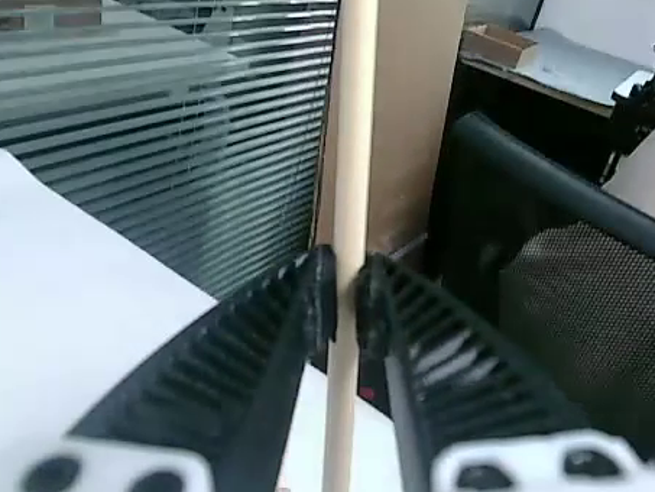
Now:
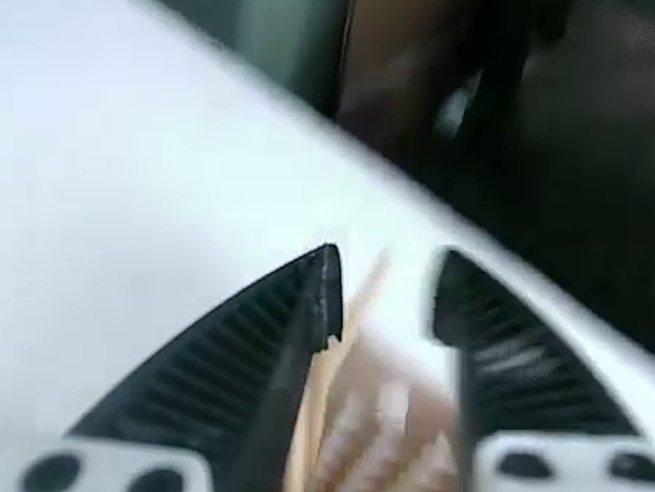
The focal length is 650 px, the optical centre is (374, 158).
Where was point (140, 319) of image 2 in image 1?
out of view
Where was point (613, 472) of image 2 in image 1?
on the gripper
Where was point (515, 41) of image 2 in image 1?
[468, 240]
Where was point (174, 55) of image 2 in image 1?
[143, 283]
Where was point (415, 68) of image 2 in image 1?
hidden
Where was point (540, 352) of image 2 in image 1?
on the gripper
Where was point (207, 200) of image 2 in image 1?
hidden
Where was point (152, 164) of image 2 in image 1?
hidden
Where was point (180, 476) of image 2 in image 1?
on the gripper
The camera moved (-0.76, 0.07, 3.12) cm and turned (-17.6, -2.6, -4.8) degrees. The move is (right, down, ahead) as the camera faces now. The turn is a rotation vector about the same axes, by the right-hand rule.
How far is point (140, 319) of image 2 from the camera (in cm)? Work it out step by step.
Same point in image 1: out of view, so can't triangulate
Depth by eye: about 35.9 cm
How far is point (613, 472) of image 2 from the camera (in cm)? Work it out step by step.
Same point in image 1: it moves with the camera, so can't triangulate
Depth by eye: about 7.5 cm
